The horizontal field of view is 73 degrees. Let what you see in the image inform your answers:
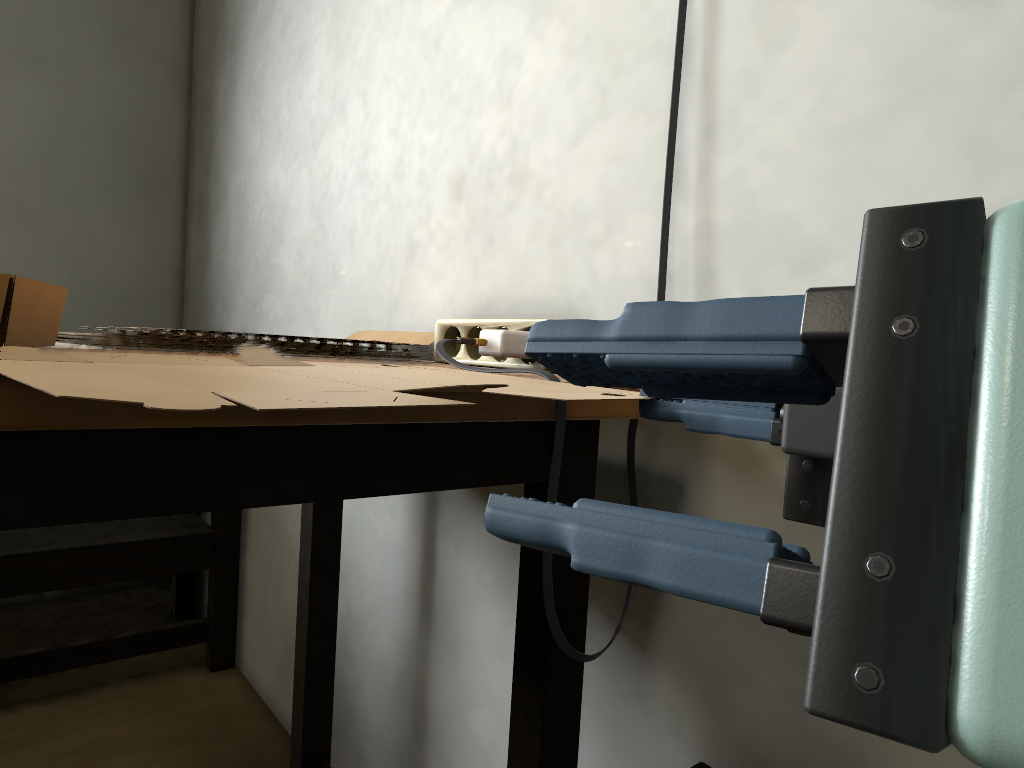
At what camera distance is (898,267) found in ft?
0.423

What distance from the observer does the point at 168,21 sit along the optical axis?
2002mm

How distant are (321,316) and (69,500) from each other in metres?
0.926

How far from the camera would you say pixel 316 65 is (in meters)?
1.298

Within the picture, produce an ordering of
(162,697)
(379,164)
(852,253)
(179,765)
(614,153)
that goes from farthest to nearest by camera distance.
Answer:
(162,697), (179,765), (379,164), (614,153), (852,253)

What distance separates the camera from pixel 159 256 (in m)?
2.032

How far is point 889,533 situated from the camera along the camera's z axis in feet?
0.378

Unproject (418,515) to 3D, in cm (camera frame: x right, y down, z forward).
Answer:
(-13.2, 18.6, 97.3)

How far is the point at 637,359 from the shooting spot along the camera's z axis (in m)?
0.169

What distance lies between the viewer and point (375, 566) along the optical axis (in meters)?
1.073

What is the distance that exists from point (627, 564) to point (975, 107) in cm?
45.0

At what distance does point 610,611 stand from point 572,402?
0.932ft

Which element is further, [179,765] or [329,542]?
[179,765]

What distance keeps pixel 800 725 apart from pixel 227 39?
193.9 centimetres

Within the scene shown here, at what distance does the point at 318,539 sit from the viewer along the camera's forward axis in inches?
37.73

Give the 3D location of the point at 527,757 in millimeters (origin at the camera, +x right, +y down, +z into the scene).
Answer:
(13, 315, 580)

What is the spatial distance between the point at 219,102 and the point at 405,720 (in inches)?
63.09

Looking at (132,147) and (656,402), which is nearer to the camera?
(656,402)

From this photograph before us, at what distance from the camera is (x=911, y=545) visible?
113mm

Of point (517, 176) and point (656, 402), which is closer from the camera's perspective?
point (656, 402)

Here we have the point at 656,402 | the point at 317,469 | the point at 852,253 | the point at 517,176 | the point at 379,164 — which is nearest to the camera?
the point at 656,402

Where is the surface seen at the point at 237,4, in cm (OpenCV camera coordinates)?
(-68.0, -94.0, 170.5)

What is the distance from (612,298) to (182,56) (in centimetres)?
193.3
